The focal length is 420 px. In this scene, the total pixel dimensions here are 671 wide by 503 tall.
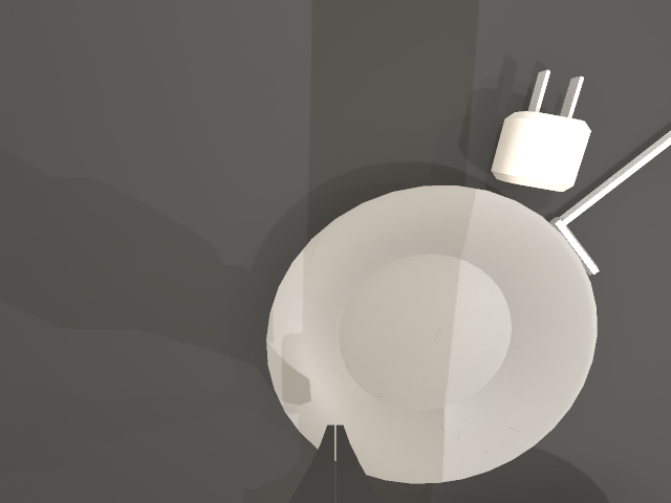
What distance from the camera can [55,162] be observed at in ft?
0.578

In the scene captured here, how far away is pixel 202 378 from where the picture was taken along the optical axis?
0.204m

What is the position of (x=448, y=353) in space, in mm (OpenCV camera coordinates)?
(52, 47, 197)

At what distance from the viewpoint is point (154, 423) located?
211 mm

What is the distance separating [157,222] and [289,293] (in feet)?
0.215

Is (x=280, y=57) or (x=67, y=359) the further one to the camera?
(x=67, y=359)

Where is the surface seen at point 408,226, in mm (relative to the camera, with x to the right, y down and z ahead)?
(30, -10, 173)

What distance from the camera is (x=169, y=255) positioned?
0.615 feet

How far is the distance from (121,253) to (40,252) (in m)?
0.035

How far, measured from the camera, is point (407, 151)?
0.176m

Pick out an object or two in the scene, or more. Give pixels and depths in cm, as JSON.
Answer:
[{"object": "plate", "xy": [433, 332], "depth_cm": 19.4}, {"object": "plug", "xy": [542, 143], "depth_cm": 15.2}, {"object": "hex key", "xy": [601, 193], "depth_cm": 17.7}]

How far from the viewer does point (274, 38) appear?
0.164 m

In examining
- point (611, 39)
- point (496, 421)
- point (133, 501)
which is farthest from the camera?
point (133, 501)

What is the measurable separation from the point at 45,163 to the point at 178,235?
60 millimetres

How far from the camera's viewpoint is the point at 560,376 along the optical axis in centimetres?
18.9

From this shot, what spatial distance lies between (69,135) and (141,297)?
7.4 cm

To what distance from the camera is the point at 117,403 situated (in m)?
0.208

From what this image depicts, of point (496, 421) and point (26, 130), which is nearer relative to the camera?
point (26, 130)
